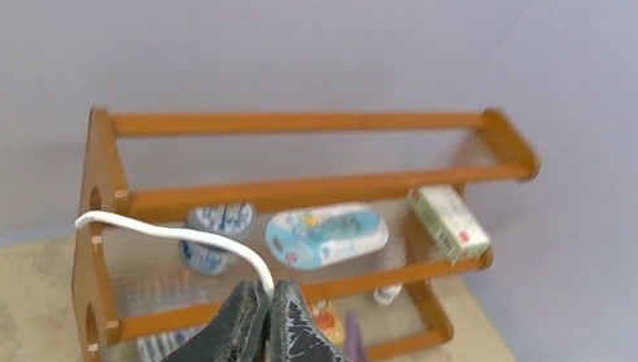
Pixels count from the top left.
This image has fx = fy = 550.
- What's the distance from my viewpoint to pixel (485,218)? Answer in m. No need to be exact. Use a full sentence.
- Relative to the camera, pixel (485,218) sits at a depth of 0.92 meters.
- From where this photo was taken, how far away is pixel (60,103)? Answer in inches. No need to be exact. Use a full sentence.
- From where the picture was taken, pixel (60,103) is about 22 inches away.
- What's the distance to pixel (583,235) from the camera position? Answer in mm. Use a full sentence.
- The camera sees pixel (583,235) at a depth of 792 millimeters.
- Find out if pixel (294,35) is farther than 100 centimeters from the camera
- No.
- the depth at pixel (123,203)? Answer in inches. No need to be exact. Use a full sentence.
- Pixel (123,203) lies at roughly 16 inches from the camera.
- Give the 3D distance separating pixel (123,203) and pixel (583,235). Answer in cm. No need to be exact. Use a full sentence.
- Between pixel (123,203) and pixel (583,235), the distance is 65 centimeters.
